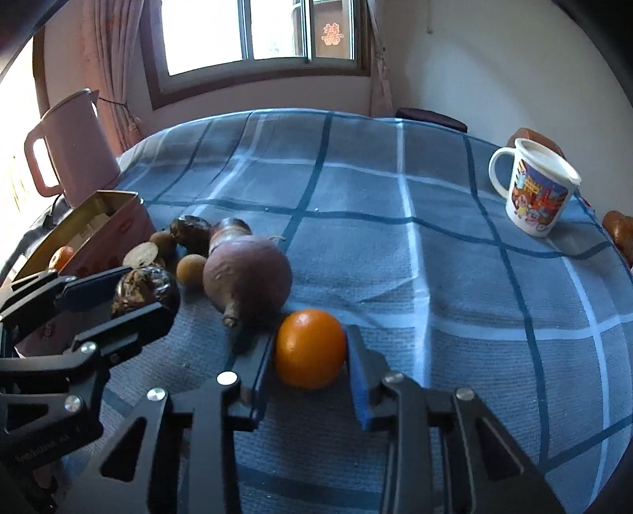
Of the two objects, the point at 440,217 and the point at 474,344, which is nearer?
the point at 474,344

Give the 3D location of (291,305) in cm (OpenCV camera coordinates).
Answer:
(-1.1, 2.2, 15.3)

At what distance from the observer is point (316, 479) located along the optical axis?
0.271 feet

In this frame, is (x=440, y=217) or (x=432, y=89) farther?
(x=432, y=89)

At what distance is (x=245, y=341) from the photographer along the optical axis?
0.14 meters

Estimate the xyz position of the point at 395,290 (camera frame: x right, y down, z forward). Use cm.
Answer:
(5.7, 1.3, 15.2)

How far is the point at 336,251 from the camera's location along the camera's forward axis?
0.18 m

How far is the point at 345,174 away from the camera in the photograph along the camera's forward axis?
270 mm

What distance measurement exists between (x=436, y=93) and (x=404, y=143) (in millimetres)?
2274

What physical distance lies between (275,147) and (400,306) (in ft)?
0.91

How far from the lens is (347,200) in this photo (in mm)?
233

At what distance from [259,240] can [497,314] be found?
0.17 m

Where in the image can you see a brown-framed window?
(260, 35)

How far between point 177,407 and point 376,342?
108 mm

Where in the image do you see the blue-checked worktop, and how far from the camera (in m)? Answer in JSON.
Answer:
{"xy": [395, 237], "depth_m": 0.190}

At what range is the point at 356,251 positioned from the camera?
184mm

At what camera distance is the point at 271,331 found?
0.370 feet

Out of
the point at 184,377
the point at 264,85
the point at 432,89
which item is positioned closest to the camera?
the point at 184,377

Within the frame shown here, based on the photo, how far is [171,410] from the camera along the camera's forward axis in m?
0.06
